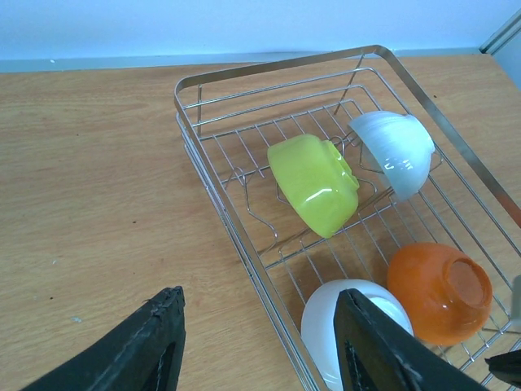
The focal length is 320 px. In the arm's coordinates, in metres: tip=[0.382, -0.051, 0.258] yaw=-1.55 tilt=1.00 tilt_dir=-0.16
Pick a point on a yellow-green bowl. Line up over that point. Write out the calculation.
Yellow-green bowl: pixel (317, 182)
Spot straight below the gripper: (189, 350)
Error right in the image ≈ 0.087 m
Error up in the image ≈ 0.133 m
Image right, in the arm's axes = (cos(yaw), sin(yaw)) = (cos(-1.55), sin(-1.55)) = (0.021, -1.000)
Image up, in the arm's axes = (-sin(yaw), cos(yaw)) = (1.000, 0.021)
Move = error right × image right + error up × image up = 0.087 × (0.021, -1.000) + 0.133 × (1.000, 0.021) = (0.135, -0.084) m
New position = tip + move = (0.382, -0.051) + (0.135, -0.084) = (0.517, -0.135) m
Length of the move = √(0.135² + (-0.084)²) = 0.159 m
Lined up already (within 0.02 m)? 0.159 ≥ 0.02, so no
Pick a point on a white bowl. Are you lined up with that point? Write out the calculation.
White bowl: pixel (400, 144)
Spot straight below the gripper: (189, 350)
Error right in the image ≈ 0.196 m
Error up in the image ≈ 0.207 m
Image right, in the arm's axes = (cos(yaw), sin(yaw)) = (cos(-1.55), sin(-1.55)) = (0.021, -1.000)
Image up, in the arm's axes = (-sin(yaw), cos(yaw)) = (1.000, 0.021)
Move = error right × image right + error up × image up = 0.196 × (0.021, -1.000) + 0.207 × (1.000, 0.021) = (0.211, -0.192) m
New position = tip + move = (0.382, -0.051) + (0.211, -0.192) = (0.593, -0.243) m
Length of the move = √(0.211² + (-0.192)²) = 0.285 m
Lined up (within 0.02 m)? 0.285 ≥ 0.02, so no
